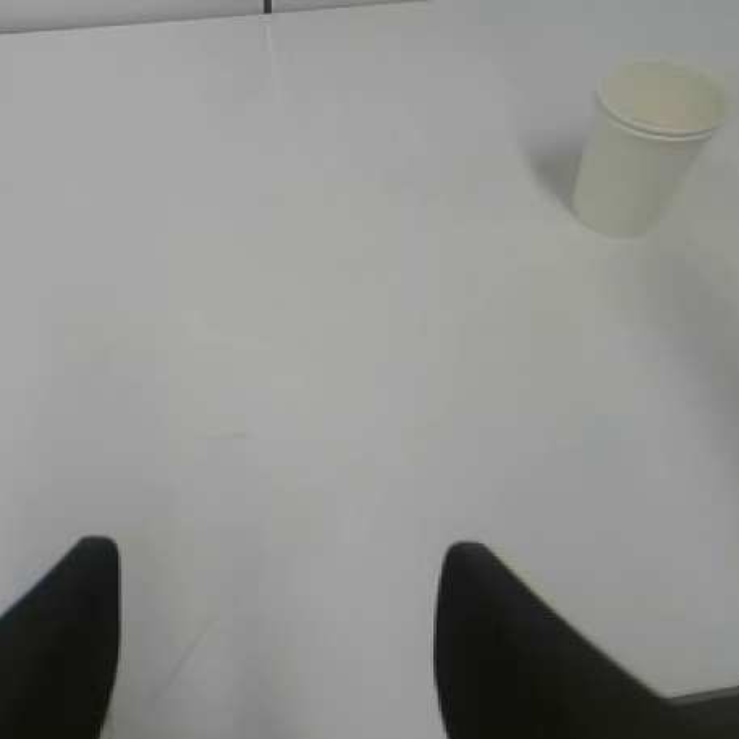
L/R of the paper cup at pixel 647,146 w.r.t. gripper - right
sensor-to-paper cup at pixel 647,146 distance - 17.6 inches
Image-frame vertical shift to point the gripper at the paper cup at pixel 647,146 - up
